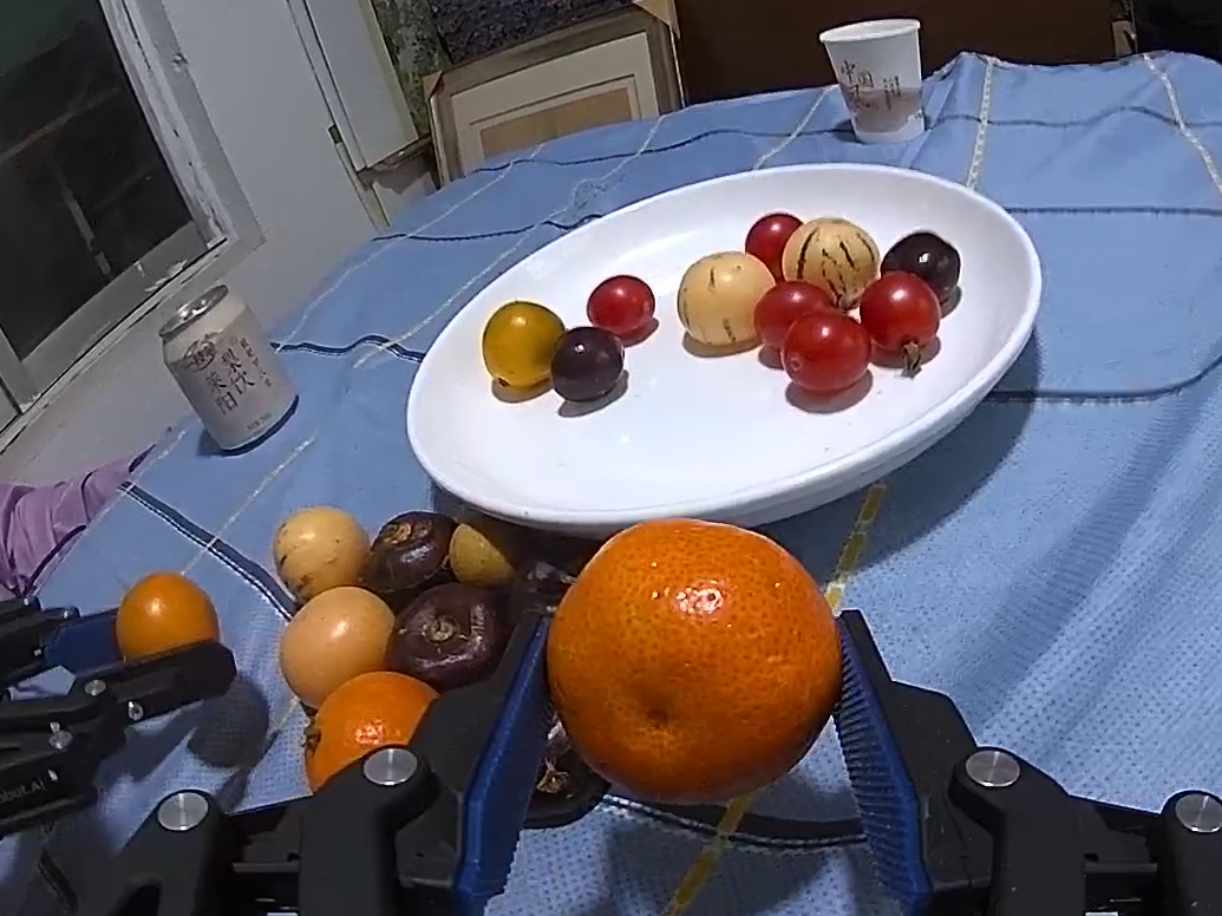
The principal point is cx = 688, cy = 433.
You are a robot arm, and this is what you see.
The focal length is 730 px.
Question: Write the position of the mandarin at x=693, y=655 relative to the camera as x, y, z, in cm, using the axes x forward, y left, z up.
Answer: 10.0, 0.0, -3.0

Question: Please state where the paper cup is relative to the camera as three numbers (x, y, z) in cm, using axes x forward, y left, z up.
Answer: 43.7, -12.0, 26.9

